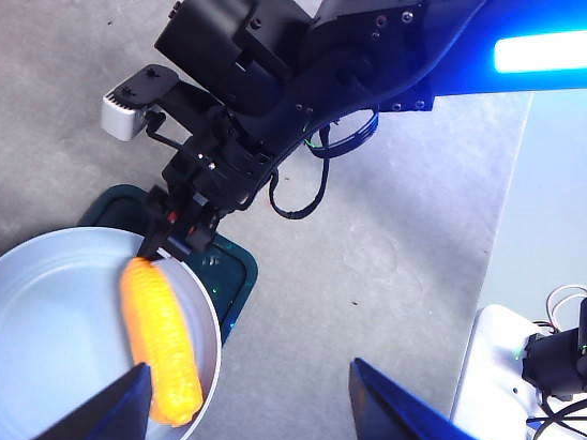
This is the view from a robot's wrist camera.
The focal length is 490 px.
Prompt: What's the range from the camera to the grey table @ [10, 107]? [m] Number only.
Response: 0.472

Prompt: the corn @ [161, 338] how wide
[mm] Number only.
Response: 48

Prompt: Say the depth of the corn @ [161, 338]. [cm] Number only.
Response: 38.1

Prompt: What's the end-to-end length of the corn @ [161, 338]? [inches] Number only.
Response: 5.7

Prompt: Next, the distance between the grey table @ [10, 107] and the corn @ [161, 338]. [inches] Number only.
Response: 11.0

